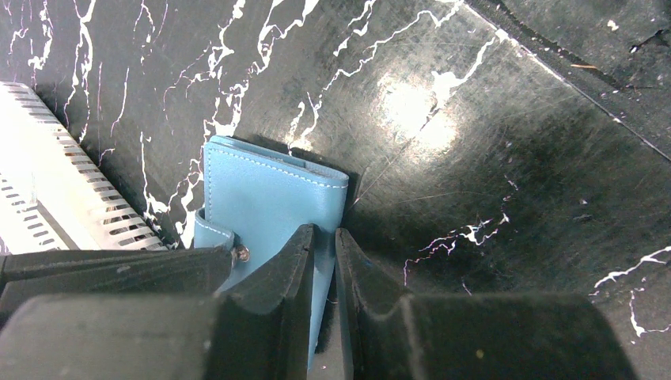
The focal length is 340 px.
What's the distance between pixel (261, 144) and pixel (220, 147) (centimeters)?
2 centimeters
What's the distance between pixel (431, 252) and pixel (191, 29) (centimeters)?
16 centimeters
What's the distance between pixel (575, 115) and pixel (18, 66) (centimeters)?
39 centimeters
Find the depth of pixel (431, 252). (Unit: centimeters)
13 centimeters
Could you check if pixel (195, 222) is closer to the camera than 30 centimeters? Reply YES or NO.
YES
